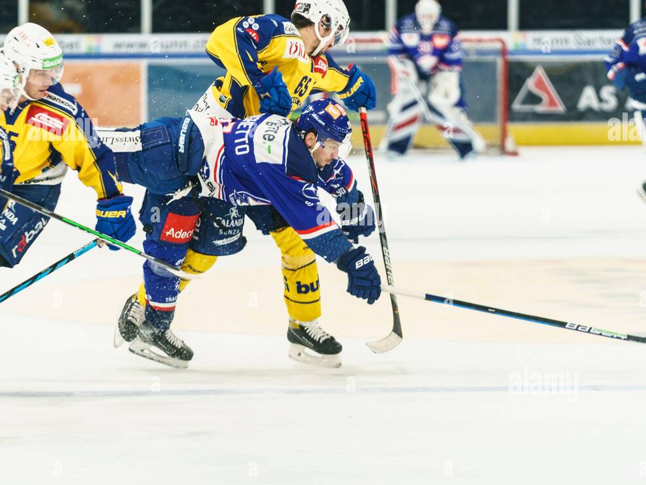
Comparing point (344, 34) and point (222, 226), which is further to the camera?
point (344, 34)

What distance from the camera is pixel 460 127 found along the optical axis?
2869 centimetres

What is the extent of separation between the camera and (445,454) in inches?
324

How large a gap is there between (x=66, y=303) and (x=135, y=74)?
17.8 m

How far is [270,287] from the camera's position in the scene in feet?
46.7

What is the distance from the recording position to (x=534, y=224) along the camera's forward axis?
752 inches

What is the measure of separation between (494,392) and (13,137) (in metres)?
1.80

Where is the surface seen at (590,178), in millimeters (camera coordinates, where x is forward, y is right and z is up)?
(24668, 2201, 522)

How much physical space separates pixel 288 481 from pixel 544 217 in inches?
483

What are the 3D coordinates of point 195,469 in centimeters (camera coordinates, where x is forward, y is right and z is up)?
(788, -34, -59)

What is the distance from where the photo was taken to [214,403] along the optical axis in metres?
9.57

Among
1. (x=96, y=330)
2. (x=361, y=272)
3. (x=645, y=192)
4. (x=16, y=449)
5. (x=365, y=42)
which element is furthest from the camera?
(x=365, y=42)

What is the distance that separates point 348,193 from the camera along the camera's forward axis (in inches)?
448

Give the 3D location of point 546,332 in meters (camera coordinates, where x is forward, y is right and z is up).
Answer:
(12.07, 0.90, -0.36)

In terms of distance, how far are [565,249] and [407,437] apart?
8418mm

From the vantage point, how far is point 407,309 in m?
13.1

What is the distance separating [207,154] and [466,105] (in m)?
19.3

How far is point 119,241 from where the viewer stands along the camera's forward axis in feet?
33.1

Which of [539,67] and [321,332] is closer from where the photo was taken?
[321,332]

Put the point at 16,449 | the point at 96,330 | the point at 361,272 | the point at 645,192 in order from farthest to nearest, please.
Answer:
the point at 645,192 → the point at 96,330 → the point at 361,272 → the point at 16,449

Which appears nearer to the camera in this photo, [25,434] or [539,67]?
[25,434]

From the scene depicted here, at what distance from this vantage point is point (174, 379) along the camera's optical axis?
34.2 ft

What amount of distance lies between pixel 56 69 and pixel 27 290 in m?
3.85
